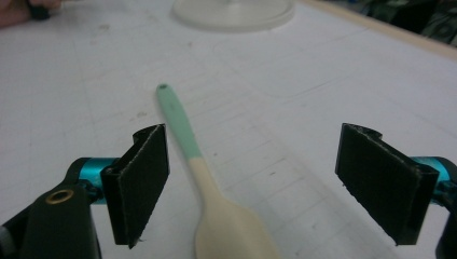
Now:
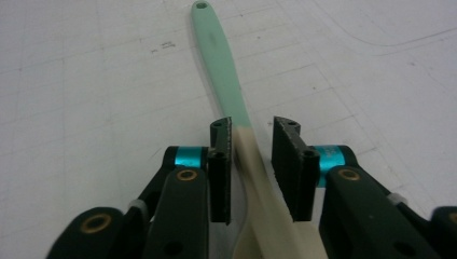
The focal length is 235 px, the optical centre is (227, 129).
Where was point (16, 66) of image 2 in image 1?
[26, 143]
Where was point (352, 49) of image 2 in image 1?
[266, 101]
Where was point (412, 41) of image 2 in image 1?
[303, 92]
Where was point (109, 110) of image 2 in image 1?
hidden
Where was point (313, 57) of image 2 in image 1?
[241, 110]
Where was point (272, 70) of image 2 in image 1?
[214, 121]
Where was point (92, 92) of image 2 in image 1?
[87, 152]
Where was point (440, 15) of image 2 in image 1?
[318, 75]
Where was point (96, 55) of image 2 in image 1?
[89, 127]
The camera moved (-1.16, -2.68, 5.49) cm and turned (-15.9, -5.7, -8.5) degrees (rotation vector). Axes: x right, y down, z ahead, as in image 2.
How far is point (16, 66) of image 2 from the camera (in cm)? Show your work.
Match in image 1: (26, 143)
Lens distortion: small
Corrected for the turn = (26, 143) rotated by (15.9, 5.7, 8.5) degrees = (62, 51)
Shift in x = 62 − 16 = 46 px
Pixels from centre = 62 − 227 = -165 px
Depth = (focal length × move right − pixels from centre × move ahead) ÷ shift = (235 × (-1.16) − (-165) × 5.49) ÷ 46 = (-272.6 − (-905.85)) ÷ 46 = 633.25 ÷ 46 = 13.8 cm
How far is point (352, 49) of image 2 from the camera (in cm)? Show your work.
Match in image 1: (266, 101)
Lens distortion: small
Corrected for the turn = (266, 101) rotated by (15.9, 5.7, 8.5) degrees = (304, 38)
Shift in x = 304 − 352 = -48 px
Pixels from centre = 304 − 227 = 77 px
Depth = (focal length × move right − pixels from centre × move ahead) ÷ shift = (235 × (-1.16) − 77 × 5.49) ÷ (-48) = (-272.6 − 422.73) ÷ (-48) = -695.33 ÷ (-48) = 14.5 cm
